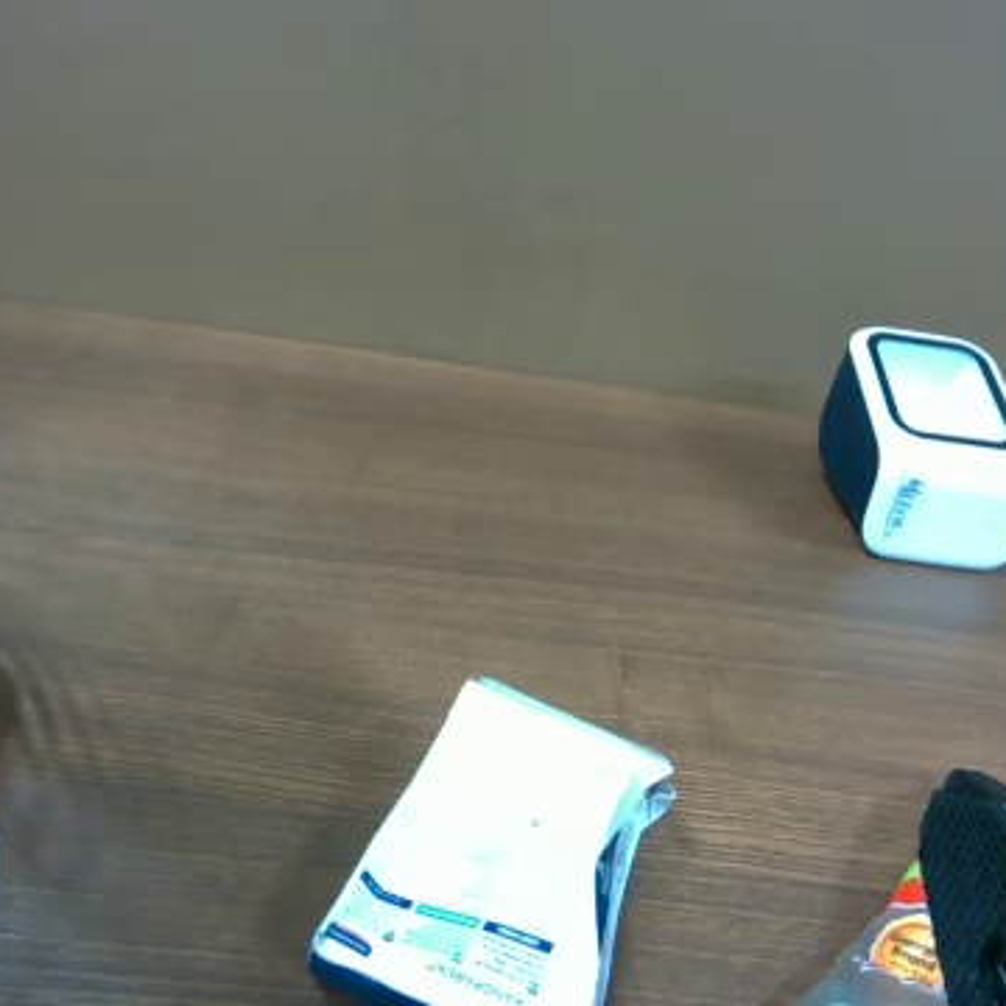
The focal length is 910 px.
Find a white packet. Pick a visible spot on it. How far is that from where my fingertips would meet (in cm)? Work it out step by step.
Where the fingertips would meet: pixel (454, 826), depth: about 9.5 cm
White packet: pixel (476, 909), depth: about 25.2 cm
Forward = object depth - fingertip depth = 25.2 - 9.5 = 15.7 cm
Right of the fingertips: about 0.5 cm
Down from the fingertips: about 7.9 cm
Straight-line distance = sqrt(forward^2 + right^2 + down^2) = sqrt(15.7^2 + 0.5^2 + 7.9^2) = 17.6 cm
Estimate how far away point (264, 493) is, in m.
0.460
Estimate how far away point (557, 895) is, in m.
0.256
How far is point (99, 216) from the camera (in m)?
0.592
